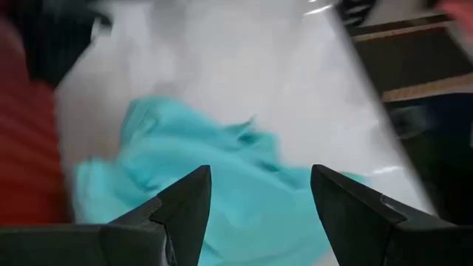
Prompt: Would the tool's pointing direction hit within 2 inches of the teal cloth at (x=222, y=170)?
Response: no

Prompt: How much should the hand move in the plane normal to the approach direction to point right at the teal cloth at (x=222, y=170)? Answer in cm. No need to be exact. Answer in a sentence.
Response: The sideways and vertical offset from the gripper's axis to the teal cloth at (x=222, y=170) is 3 centimeters left and 7 centimeters down.

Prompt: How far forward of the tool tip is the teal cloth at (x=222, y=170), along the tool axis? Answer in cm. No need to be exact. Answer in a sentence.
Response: The remaining forward travel before the fingers are even with the teal cloth at (x=222, y=170) is 14 centimeters.

